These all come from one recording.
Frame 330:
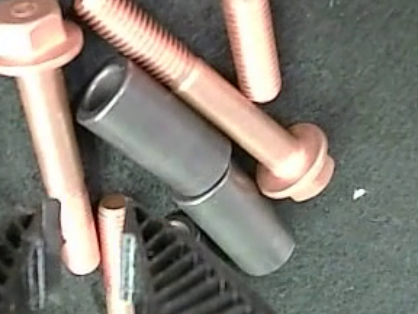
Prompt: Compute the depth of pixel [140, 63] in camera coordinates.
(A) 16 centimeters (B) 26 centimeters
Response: A

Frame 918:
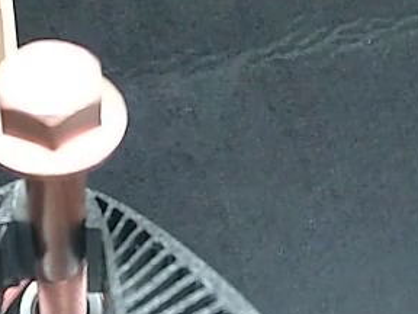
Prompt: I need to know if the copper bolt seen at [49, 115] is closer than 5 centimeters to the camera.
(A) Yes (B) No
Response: B

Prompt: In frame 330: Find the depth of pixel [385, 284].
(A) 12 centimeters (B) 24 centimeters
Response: B

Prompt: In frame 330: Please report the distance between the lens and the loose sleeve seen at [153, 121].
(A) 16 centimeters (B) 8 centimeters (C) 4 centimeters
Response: A

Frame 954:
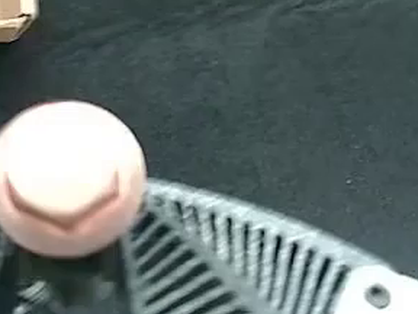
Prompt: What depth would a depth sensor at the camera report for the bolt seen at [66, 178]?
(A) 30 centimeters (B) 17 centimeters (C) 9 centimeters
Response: C

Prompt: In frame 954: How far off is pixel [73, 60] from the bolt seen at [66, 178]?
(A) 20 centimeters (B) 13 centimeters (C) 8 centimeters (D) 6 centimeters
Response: A

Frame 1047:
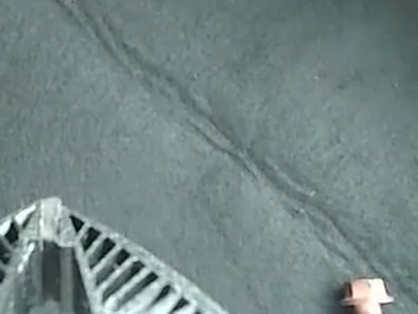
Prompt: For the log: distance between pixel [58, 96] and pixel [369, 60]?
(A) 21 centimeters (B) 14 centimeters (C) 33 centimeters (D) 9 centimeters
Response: B

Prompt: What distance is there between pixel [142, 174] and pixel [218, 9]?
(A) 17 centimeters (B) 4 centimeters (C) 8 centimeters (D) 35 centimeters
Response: C

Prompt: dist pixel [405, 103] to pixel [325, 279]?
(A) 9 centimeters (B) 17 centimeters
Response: A

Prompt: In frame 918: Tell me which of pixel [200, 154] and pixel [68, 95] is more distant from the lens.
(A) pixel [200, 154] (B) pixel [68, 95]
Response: A

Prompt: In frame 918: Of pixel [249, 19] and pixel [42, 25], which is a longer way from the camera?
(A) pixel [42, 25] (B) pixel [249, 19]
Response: B

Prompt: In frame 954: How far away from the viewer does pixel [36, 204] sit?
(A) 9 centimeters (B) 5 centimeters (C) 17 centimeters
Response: A

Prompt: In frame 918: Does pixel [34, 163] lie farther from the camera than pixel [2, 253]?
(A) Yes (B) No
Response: B

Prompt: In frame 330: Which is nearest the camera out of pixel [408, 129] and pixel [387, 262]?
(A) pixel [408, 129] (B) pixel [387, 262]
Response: A

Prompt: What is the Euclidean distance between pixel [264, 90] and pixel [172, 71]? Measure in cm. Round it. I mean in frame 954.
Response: 5 centimeters

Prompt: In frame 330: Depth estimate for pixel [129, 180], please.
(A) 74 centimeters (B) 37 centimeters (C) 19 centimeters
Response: C

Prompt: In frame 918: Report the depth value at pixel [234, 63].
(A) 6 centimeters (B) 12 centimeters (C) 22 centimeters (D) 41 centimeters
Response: D

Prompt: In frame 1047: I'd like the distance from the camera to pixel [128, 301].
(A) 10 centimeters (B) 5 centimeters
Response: A

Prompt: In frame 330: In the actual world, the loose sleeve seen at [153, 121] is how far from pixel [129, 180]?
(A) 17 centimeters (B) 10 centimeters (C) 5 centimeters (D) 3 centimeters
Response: D

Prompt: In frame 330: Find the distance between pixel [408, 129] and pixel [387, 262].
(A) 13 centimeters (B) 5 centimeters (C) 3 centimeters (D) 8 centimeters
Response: B

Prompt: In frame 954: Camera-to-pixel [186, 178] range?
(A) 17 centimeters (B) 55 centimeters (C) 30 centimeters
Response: C

